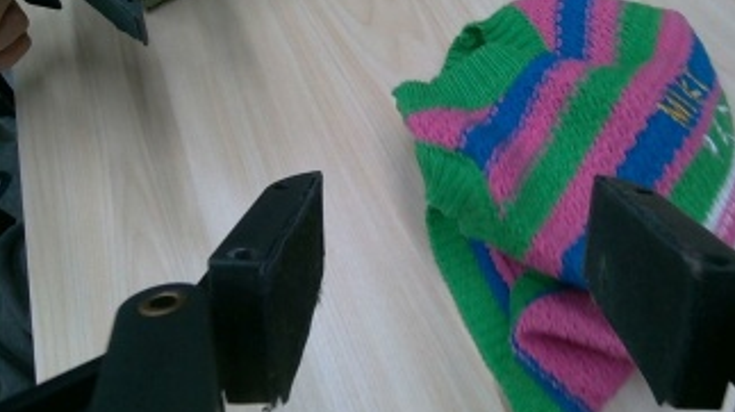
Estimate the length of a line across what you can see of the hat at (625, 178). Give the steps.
True span ≈ 13.3 cm
Opposite edges: (439, 272), (734, 124)
Span in pixels = √((734 − 439)² + (272 − 124)²) = 330 px
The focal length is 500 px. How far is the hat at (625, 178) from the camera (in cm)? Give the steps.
Distance = focal length × true span ÷ span in pixels = 500 × 13.3 ÷ 330 = 20.2 cm
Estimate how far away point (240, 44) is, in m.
0.314
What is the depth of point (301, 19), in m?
0.310
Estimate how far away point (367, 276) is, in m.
0.231
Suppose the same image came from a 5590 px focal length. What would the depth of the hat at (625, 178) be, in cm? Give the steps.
Distance = focal length × true span ÷ span in pixels = 5590 × 13.3 ÷ 330 = 225.3 cm
